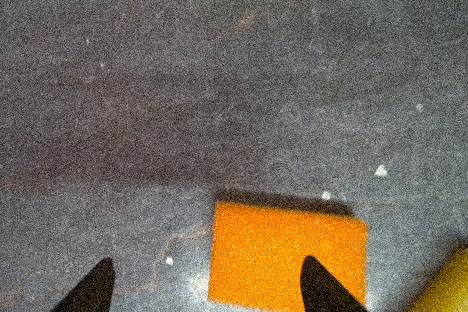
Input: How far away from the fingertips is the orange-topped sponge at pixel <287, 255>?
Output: 110 mm
